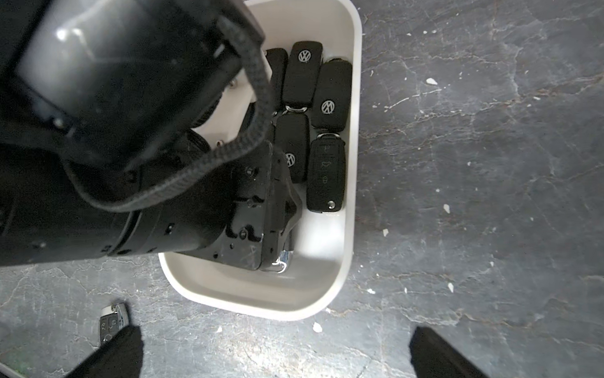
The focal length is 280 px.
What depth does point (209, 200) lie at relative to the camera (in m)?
0.138

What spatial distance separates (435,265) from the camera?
0.231m

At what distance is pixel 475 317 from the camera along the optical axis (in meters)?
0.220

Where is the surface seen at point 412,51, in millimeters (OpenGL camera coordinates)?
(101, 120, -263)

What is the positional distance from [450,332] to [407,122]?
16.1 centimetres

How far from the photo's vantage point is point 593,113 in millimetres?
220

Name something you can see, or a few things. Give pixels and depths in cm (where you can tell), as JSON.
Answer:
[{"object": "worktop", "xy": [499, 189], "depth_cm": 22.8}, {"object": "storage box", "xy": [263, 302]}]

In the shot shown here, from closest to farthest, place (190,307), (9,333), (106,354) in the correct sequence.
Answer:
1. (106,354)
2. (190,307)
3. (9,333)

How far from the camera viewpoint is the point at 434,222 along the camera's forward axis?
0.776 ft

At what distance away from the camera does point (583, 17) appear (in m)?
0.231

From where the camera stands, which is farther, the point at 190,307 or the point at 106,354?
the point at 190,307

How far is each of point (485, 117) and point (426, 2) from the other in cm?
11.8

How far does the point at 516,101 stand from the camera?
23.4 cm

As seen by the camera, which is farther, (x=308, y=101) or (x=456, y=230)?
(x=308, y=101)

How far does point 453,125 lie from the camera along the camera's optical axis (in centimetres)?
24.4

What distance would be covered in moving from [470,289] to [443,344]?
16.4cm

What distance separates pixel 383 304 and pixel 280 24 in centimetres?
25.1

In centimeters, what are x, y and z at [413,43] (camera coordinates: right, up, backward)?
(10.3, 12.7, -26.4)
